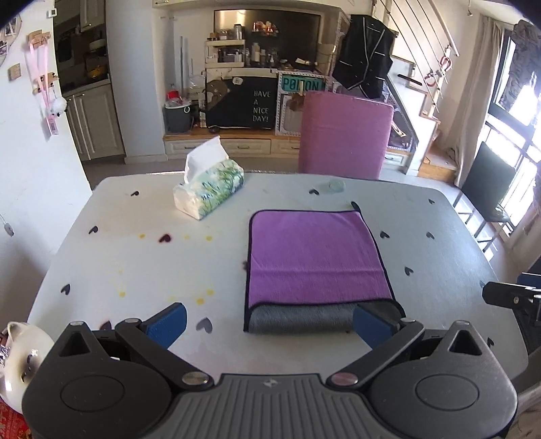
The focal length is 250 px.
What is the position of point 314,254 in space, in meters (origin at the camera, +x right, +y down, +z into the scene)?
(0.092, 0.016, 0.517)

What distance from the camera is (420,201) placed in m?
0.696

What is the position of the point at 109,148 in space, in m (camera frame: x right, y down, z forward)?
(-1.582, -0.970, 1.979)

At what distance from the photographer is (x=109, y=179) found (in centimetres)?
66.9

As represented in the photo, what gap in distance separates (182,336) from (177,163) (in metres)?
2.054

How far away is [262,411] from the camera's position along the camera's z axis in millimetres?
49

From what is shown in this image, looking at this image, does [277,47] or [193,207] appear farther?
[277,47]

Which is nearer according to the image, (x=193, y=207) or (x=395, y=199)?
(x=193, y=207)

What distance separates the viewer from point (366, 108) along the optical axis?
1632mm

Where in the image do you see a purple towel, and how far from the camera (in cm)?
(314,253), 51.8 cm

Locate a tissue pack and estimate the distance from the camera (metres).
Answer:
[208,190], 0.546 metres

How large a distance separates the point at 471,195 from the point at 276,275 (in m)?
1.838

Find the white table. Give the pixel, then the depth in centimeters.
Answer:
[135,269], 46.0 centimeters

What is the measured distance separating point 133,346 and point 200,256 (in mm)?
436

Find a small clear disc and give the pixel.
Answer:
[336, 184]

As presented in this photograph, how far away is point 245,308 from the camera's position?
42.6cm

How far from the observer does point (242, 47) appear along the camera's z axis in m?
1.556

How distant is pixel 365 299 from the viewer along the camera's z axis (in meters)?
0.442

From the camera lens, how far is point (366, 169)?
1.986 m

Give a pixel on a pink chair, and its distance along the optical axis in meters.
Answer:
(345, 135), 1.770 meters

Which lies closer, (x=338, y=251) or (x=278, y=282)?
(x=278, y=282)

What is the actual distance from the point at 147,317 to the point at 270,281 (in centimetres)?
23.5
